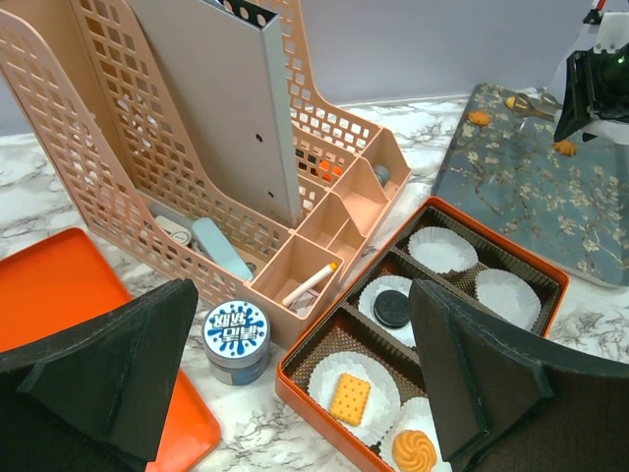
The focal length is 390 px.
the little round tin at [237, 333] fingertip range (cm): 23
